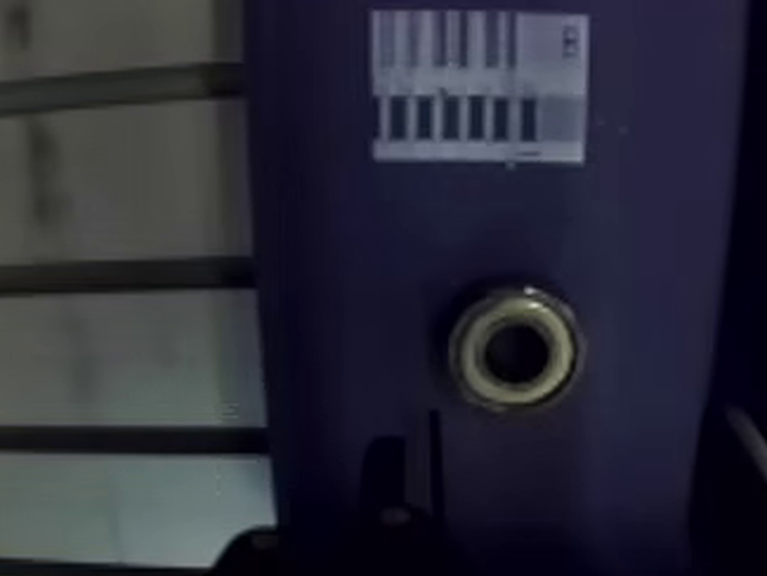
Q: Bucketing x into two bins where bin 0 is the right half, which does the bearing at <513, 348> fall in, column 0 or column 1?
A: column 0
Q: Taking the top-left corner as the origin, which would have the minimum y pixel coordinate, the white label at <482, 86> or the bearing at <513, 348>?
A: the white label
